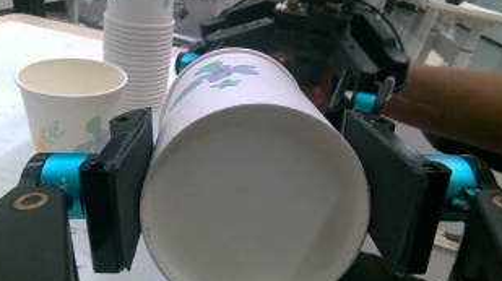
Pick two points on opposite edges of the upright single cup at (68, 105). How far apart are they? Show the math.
Real size ≈ 5.9 cm
Endpoints: (25, 105), (119, 105)
Apparent size = 119 - 25 = 94 px
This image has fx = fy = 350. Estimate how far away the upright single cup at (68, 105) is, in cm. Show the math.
Distance = focal length · real size / apparent size = 350 · 5.9 / 94 = 22.0 cm
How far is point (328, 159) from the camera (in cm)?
8.0
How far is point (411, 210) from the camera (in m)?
0.074
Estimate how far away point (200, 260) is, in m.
0.086
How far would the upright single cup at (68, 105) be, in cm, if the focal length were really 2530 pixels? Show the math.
Distance = focal length · real size / apparent size = 2530 · 5.9 / 94 = 158.8 cm
